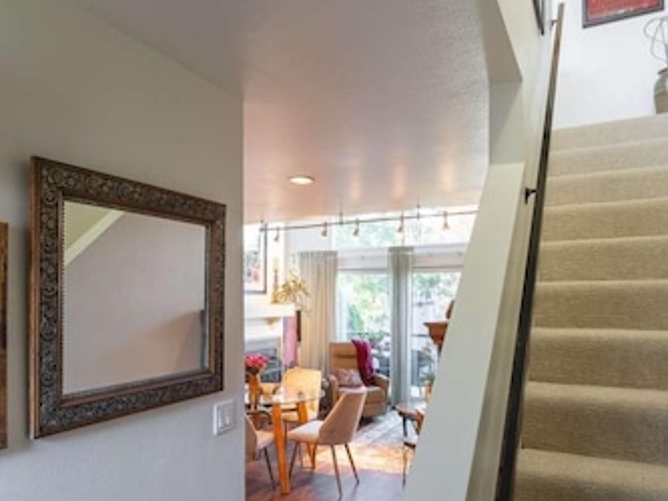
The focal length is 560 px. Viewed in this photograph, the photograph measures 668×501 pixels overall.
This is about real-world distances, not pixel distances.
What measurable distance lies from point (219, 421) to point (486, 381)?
3.86 ft

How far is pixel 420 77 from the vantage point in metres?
2.03

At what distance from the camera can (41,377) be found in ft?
4.24

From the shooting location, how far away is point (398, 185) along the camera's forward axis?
12.6 ft

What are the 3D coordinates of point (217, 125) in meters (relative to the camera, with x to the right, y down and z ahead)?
(-0.43, -0.45, 2.08)

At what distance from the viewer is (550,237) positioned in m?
2.62

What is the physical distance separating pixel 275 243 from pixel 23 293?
25.0 feet

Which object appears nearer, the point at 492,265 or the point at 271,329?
the point at 492,265

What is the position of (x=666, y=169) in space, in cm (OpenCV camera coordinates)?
(147, -34, 270)

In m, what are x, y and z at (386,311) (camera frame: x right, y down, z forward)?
(0.76, 0.96, 8.51)

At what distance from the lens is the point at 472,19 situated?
1645mm

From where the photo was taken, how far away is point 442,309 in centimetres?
828

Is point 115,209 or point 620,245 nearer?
point 115,209

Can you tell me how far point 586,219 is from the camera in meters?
2.59

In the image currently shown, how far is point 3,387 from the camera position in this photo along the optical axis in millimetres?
1201

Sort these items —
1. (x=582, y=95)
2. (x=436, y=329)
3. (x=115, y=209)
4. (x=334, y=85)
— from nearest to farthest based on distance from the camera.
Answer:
(x=115, y=209) → (x=334, y=85) → (x=436, y=329) → (x=582, y=95)

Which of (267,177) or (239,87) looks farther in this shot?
(267,177)

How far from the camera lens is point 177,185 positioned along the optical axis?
1.87m

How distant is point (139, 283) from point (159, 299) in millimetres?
113

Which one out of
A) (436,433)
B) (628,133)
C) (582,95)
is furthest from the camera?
(582,95)

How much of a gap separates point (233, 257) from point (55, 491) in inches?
42.6

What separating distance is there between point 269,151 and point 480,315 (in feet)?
6.11

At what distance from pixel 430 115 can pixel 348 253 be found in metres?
6.35
